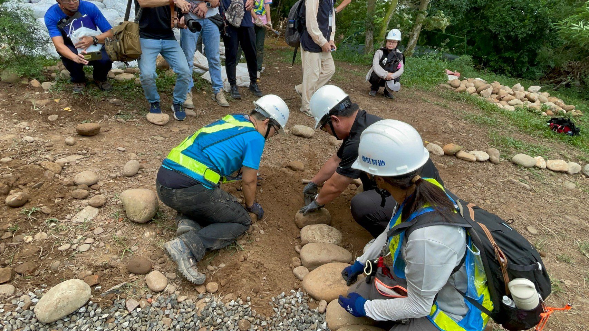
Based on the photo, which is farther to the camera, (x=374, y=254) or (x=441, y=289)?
(x=374, y=254)

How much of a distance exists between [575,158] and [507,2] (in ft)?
26.6

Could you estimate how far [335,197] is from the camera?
9.39 feet

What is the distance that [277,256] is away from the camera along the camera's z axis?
8.40 ft

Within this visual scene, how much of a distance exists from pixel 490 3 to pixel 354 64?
5857 millimetres

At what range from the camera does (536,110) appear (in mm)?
6535

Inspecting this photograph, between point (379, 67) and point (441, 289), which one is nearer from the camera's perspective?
point (441, 289)

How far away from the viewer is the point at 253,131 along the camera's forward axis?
2.44 meters

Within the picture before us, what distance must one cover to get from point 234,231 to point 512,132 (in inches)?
199

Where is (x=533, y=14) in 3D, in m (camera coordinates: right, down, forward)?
(7.30, -4.63, 10.04)

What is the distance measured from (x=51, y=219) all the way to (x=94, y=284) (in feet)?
2.40

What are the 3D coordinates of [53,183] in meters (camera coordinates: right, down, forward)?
(-2.00, 0.15, 2.73)

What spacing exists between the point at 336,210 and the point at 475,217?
1.66 metres

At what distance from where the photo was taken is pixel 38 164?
2.88 meters

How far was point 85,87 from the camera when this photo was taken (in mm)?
4105

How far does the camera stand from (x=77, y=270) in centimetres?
216

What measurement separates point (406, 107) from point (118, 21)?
5.38 meters

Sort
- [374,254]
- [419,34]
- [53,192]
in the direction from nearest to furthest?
[374,254] < [53,192] < [419,34]

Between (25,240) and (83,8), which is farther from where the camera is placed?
(83,8)

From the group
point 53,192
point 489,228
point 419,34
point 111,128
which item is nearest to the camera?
point 489,228

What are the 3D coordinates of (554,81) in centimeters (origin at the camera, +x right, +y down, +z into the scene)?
(785, -255, 990)

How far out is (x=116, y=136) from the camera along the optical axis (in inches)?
140

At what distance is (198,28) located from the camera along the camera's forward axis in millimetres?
4055
